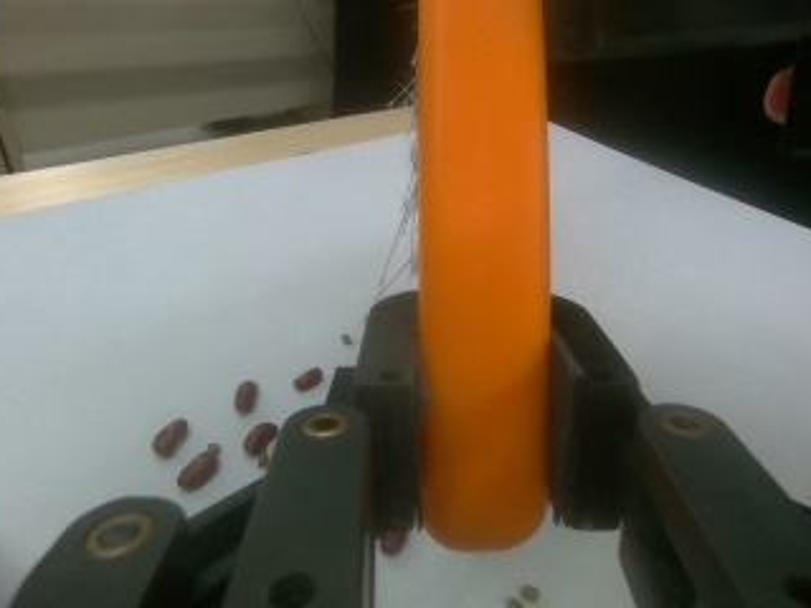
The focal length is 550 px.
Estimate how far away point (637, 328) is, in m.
0.309
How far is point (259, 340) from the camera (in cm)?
26.1
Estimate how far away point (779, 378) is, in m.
0.290
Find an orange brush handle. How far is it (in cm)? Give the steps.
Location: (485, 282)
Opposite edges: (421, 274), (548, 274)
Size in pixels = 548 − 421 = 127 px
Actual size ≈ 2.0 cm
Distance from the camera = focal length × actual size / size in pixels = 550 × 2.0 / 127 = 8.7 cm
